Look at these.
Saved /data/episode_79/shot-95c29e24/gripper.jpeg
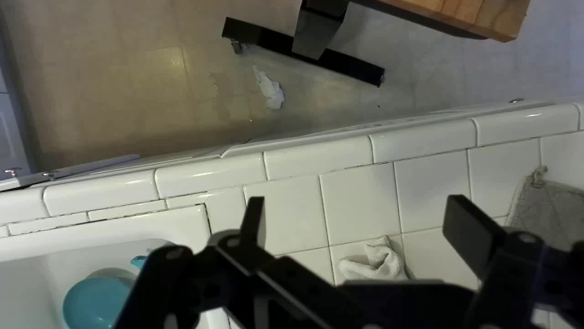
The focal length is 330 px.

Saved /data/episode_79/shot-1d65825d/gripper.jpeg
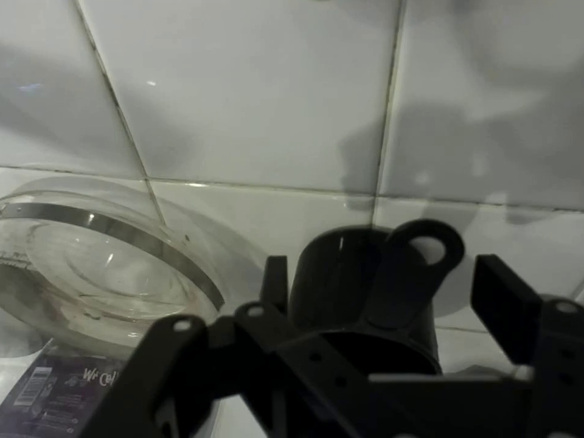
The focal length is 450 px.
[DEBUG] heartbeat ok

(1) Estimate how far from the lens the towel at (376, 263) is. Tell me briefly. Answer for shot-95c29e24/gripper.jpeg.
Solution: 50.7 cm, roughly.
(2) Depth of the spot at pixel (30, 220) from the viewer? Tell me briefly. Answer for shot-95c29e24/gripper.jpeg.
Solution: Roughly 48.1 cm from the viewpoint.
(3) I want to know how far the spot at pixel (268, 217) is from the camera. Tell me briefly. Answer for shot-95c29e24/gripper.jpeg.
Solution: Estimated at 49.3 cm.
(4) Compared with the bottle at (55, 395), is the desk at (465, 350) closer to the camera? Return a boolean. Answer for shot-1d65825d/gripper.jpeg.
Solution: True
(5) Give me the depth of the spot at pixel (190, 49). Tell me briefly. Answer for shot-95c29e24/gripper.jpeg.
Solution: Maybe 143.8 cm.
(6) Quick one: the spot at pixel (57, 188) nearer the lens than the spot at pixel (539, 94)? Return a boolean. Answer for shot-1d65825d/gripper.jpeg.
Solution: False
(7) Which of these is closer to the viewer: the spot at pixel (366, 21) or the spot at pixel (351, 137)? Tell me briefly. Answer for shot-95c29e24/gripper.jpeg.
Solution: Going with the spot at pixel (351, 137).
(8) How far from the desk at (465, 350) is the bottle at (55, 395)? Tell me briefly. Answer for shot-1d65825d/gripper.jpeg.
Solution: Around 29.9 cm, point to point.
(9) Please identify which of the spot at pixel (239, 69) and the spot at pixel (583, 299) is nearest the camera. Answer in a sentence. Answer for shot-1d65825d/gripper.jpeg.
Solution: The spot at pixel (239, 69) is nearer the lens.
